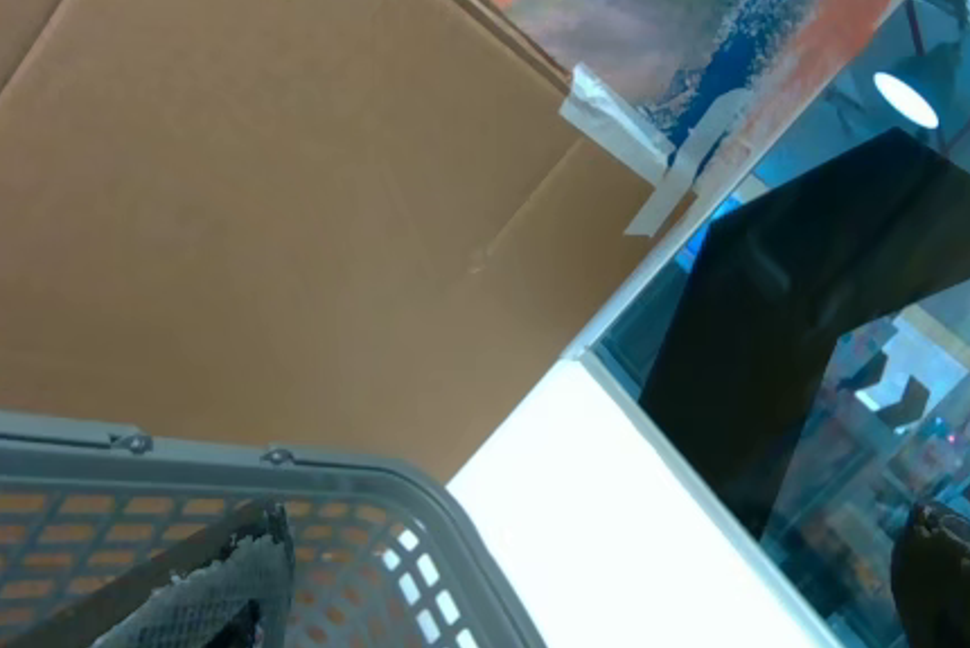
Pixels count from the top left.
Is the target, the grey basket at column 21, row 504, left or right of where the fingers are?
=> With the gripper as reference, the grey basket at column 21, row 504 sits to the left.
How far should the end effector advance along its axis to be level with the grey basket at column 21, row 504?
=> The gripper's remaining advance to be level with the grey basket at column 21, row 504 is 22.6 cm.
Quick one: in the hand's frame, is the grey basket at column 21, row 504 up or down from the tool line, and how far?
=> In gripper coordinates, the vertical correction needed to align with the grey basket at column 21, row 504 is 20.6 cm down.
